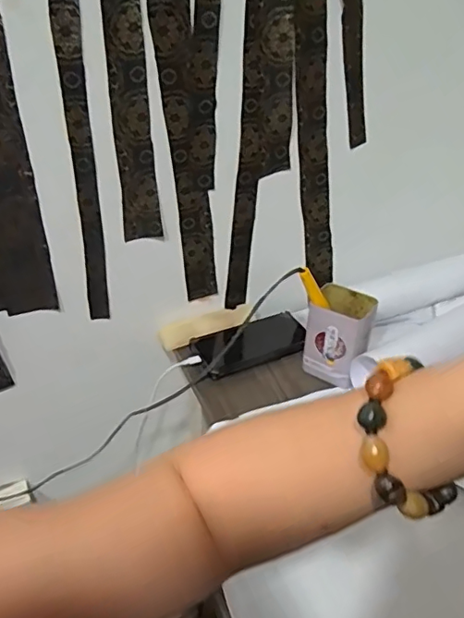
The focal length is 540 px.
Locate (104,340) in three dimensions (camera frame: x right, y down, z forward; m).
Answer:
(-0.179, 0.043, 0.762)

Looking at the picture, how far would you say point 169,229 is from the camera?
70.4 cm

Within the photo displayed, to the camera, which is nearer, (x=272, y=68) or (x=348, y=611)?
(x=348, y=611)

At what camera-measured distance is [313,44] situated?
630 millimetres

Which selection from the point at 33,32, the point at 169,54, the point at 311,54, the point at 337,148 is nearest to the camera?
the point at 33,32

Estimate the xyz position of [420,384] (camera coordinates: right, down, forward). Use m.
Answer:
(0.088, 0.035, 0.263)

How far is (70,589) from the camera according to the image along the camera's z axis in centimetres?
27.5

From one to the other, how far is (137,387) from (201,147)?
0.36 meters

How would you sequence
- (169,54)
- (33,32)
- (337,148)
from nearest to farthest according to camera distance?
1. (33,32)
2. (169,54)
3. (337,148)

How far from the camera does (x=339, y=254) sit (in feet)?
2.82

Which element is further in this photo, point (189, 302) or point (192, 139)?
point (189, 302)

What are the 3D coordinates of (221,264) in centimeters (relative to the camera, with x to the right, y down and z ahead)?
(-1.5, -6.5, 77.2)

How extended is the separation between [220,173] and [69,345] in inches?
12.32

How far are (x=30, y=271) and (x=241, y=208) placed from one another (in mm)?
287

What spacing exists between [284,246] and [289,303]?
0.299 feet

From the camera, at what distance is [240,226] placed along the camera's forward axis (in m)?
0.75

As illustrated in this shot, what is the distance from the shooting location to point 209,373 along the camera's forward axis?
0.72 metres

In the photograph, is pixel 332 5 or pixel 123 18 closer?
pixel 123 18

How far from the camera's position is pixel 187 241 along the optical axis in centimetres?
72.8

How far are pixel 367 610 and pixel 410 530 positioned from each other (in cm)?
8.1

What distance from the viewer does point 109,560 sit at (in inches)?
11.45

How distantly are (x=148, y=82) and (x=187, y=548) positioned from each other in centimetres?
47.7

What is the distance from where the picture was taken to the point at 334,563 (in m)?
0.55
